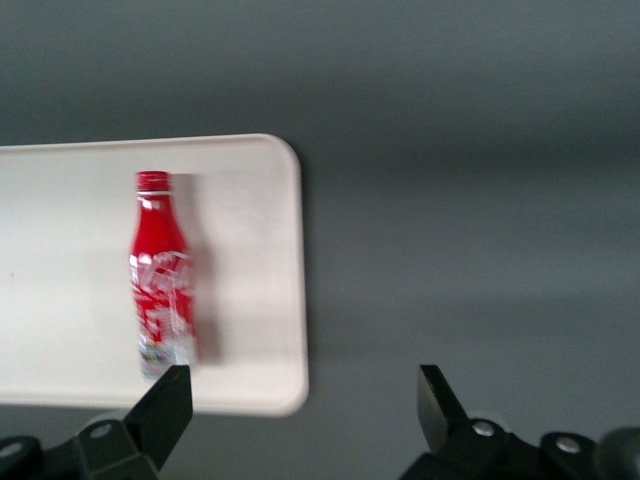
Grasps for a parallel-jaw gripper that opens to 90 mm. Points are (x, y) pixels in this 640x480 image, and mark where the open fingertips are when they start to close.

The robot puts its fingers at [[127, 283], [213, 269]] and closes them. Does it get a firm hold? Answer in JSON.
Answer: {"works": true}

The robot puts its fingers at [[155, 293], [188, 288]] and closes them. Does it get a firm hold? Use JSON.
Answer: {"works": false, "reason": "too_narrow"}

